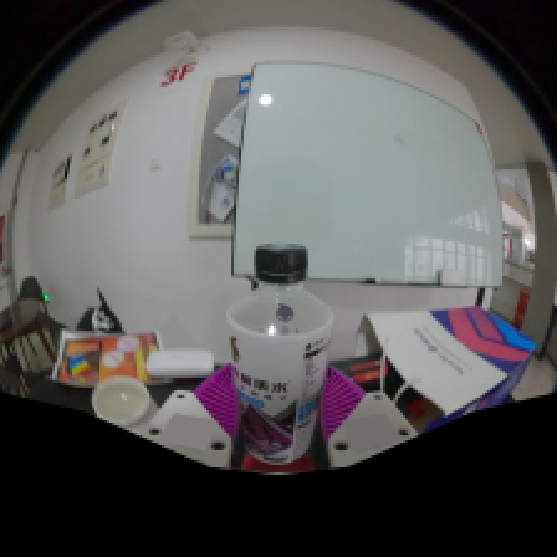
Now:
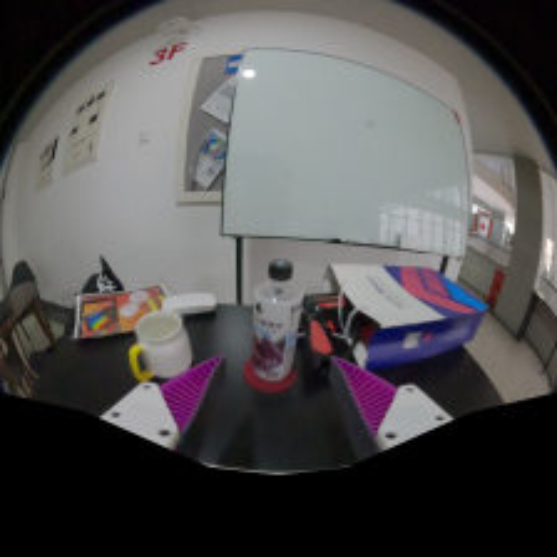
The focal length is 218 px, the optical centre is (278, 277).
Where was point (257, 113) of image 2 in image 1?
[271, 130]
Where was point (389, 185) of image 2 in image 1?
[425, 210]
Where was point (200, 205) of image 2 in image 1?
[214, 240]
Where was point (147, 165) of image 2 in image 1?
[159, 194]
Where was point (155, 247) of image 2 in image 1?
[166, 283]
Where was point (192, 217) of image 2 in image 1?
[206, 253]
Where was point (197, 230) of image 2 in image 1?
[212, 267]
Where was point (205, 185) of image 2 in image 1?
[219, 217]
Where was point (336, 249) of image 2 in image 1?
[366, 290]
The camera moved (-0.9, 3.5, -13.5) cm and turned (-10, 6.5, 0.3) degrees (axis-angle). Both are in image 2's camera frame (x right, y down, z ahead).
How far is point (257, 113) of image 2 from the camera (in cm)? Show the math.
Same point in image 1: (271, 130)
Lens distortion: too large to triangulate
Estimated depth ≈ 62.1 cm
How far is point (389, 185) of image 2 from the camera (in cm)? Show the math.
Same point in image 1: (425, 210)
Lens distortion: too large to triangulate
Estimated depth ≈ 71.9 cm
